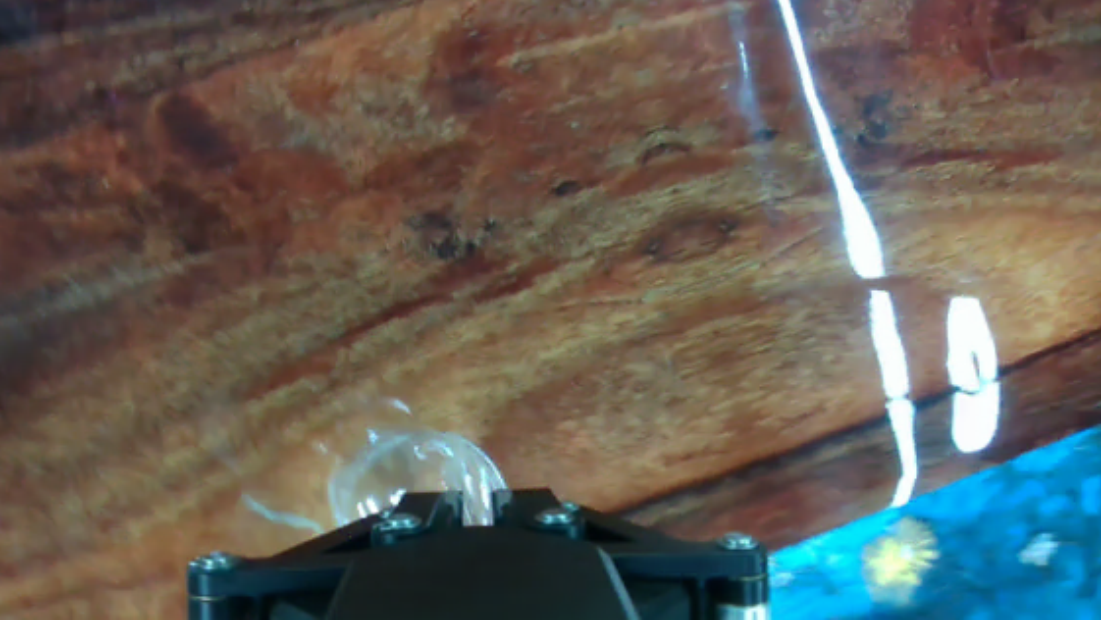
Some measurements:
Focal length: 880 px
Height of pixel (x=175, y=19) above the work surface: 0.0 centimeters
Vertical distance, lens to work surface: 54.6 centimeters
